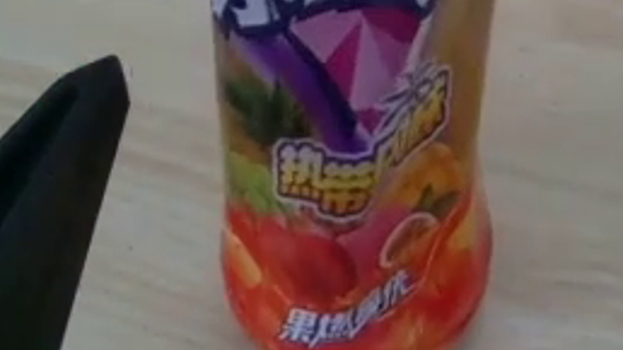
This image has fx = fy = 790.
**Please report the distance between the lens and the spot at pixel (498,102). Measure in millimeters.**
258 mm.

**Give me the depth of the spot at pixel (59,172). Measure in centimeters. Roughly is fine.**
10 cm.

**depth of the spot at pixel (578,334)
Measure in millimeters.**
200 mm.

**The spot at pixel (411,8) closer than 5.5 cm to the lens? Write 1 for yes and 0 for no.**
0

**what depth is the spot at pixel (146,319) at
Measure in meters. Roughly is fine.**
0.21 m.

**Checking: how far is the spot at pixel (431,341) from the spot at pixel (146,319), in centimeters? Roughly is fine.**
8 cm.

